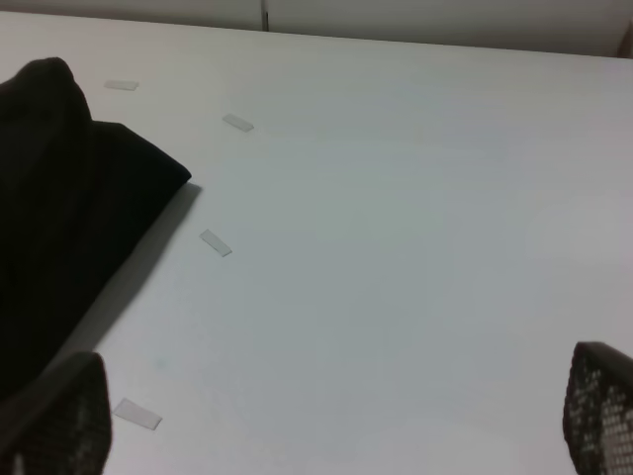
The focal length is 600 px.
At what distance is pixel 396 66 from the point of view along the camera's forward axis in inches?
25.48

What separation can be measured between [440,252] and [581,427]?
1.139 ft

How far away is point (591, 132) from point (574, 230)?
14.2 cm

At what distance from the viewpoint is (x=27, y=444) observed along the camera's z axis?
96mm

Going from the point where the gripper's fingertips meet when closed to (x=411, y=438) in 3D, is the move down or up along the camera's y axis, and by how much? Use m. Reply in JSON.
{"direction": "down", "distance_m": 0.090}

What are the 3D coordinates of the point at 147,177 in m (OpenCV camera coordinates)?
(-0.129, -0.046, 0.455)

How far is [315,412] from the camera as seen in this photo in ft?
1.228

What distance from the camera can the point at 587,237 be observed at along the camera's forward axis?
482 mm

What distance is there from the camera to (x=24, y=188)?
369 mm

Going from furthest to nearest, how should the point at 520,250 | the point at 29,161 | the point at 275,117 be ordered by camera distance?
1. the point at 275,117
2. the point at 520,250
3. the point at 29,161

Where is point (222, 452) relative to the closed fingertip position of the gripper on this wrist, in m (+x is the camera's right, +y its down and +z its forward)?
(-0.059, 0.095, 0.235)

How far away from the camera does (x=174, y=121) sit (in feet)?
1.879

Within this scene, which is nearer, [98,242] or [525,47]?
[98,242]

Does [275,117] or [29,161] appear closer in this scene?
[29,161]

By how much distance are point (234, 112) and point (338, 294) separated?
0.240 m

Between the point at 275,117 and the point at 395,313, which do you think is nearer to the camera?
the point at 395,313

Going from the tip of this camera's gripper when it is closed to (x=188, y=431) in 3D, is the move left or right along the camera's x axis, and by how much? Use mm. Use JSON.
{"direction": "left", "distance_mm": 80}

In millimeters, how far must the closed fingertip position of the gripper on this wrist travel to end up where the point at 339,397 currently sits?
271

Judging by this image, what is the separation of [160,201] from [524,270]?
0.927ft

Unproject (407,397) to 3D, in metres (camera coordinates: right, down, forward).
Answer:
(0.056, 0.101, 0.383)

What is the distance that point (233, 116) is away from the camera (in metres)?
0.581

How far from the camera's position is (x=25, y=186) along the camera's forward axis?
370 millimetres

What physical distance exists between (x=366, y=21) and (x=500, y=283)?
1.251 feet

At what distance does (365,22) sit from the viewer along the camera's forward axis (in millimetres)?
693

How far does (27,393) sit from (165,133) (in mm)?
488

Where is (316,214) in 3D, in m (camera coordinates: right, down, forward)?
(-0.002, -0.020, 0.493)

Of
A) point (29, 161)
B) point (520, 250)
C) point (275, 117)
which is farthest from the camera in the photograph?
point (275, 117)
